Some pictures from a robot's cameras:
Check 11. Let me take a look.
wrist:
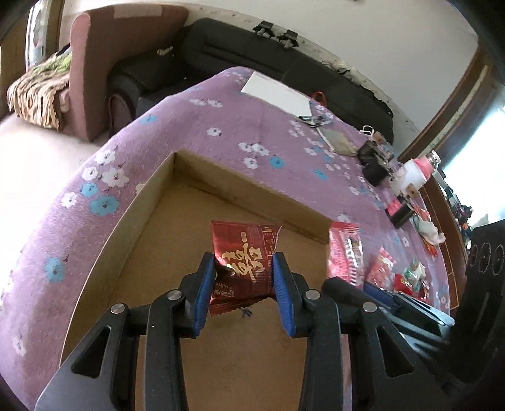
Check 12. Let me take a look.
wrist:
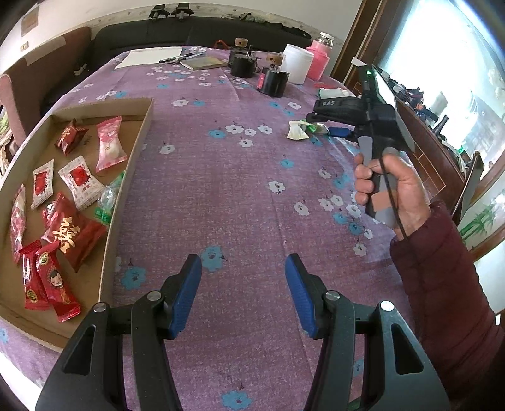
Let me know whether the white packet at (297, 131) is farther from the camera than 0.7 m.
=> Nope.
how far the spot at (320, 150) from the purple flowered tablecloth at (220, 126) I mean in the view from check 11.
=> 0.207 m.
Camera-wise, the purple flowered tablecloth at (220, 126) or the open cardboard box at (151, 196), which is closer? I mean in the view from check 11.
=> The open cardboard box.
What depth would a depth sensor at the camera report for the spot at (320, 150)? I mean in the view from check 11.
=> 0.352 m.
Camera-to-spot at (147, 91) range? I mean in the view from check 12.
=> 0.287 m.
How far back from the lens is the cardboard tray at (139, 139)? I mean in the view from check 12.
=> 0.180 m.
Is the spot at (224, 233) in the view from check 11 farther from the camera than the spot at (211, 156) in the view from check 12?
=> Nope.
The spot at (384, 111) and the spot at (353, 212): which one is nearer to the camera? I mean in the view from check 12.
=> The spot at (384, 111).
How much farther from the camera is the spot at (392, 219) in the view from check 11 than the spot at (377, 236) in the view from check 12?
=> 0.099 m.
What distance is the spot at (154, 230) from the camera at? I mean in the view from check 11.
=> 0.150 m.
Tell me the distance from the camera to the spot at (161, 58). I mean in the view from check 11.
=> 0.900 m.
